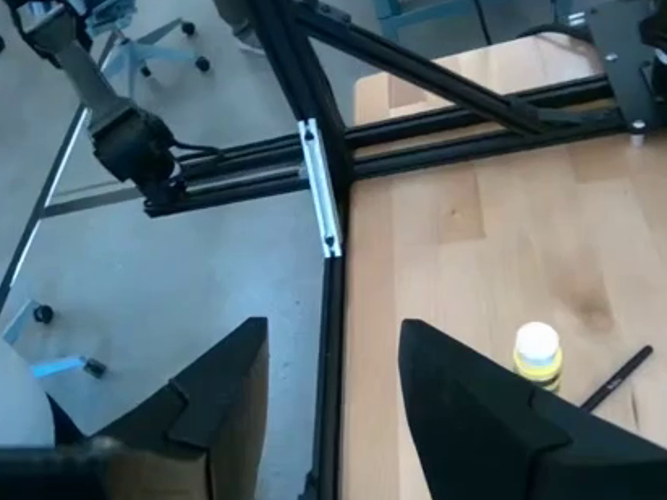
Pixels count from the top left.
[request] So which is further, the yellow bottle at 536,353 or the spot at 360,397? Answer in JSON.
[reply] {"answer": "spot at 360,397"}
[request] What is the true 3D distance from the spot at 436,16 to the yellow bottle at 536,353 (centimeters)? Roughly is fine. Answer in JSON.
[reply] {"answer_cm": 173}
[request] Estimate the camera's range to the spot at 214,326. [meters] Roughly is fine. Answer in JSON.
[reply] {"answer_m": 1.63}
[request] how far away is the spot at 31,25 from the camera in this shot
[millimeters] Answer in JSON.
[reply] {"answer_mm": 512}
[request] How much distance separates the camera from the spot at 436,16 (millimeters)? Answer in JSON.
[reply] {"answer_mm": 1851}
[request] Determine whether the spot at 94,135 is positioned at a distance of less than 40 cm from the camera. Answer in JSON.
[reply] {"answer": false}
